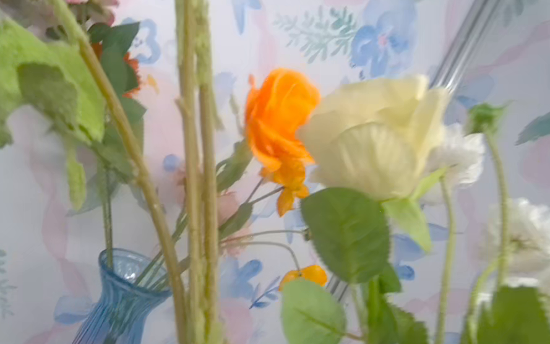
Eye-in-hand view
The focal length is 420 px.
[request] Calculate the distance from the spot at (112, 259) to the spot at (320, 52). (Unit: cm) Leave out the unit.
[reply] 47.5
[request] Guess how far the spot at (56, 275) is from the lens. (Unit: cm) Leave out the unit.
[reply] 55.7
[request] Camera-to-spot at (320, 52) range, in cm? Leave out the unit.
[reply] 74.7
[request] Quick one: depth of the spot at (206, 314), in cm? Leave out the unit.
[reply] 8.2
